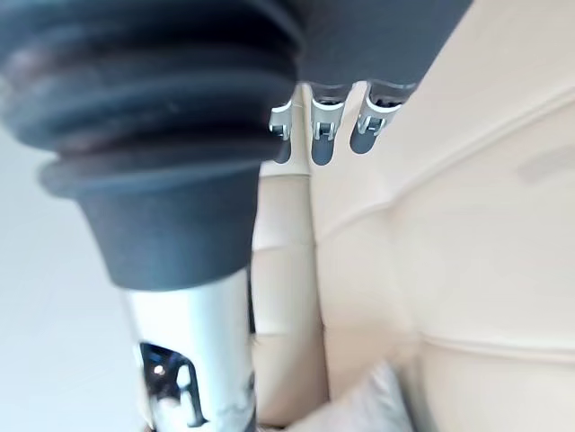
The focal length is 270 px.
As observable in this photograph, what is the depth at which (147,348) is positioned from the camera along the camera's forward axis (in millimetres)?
67

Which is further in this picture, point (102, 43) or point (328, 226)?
point (328, 226)

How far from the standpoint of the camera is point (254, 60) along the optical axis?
50 millimetres

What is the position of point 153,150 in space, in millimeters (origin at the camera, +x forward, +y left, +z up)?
(47, 22, 13)

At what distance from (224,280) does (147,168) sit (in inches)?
1.18

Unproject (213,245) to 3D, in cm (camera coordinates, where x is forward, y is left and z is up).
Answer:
(6.0, 1.5, -0.4)

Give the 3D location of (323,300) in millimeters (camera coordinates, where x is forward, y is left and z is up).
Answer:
(708, -115, -195)

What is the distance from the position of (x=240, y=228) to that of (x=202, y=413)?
0.172 feet

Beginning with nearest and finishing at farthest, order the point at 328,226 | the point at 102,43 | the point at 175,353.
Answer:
1. the point at 102,43
2. the point at 175,353
3. the point at 328,226

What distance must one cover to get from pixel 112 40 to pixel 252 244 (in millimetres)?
50

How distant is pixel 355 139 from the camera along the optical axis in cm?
16.4

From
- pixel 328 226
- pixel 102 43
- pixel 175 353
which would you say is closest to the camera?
pixel 102 43

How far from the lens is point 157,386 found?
0.222 ft

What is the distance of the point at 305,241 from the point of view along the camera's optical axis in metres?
0.69

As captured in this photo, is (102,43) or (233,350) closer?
(102,43)

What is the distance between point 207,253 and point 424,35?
0.07 m

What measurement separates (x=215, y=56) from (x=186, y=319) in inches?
2.15

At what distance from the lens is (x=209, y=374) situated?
7.0cm

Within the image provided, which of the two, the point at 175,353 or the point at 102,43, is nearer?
the point at 102,43

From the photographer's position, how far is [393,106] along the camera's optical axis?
0.12 meters

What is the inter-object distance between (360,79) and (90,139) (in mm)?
74

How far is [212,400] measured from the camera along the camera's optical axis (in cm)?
7.2

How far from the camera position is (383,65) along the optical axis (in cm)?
7.7
